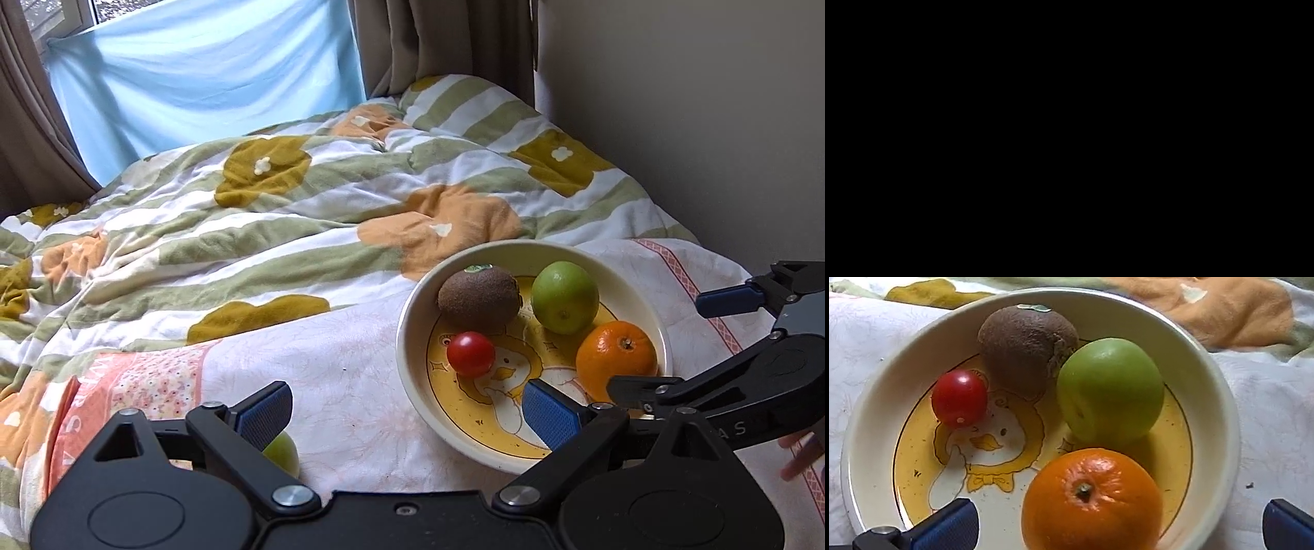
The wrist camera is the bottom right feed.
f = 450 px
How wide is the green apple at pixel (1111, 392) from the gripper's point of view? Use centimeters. Approx. 5.2 centimetres
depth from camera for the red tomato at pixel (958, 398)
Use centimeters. Approx. 22.5 centimetres
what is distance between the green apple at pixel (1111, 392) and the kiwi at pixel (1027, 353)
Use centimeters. Approx. 5.7 centimetres
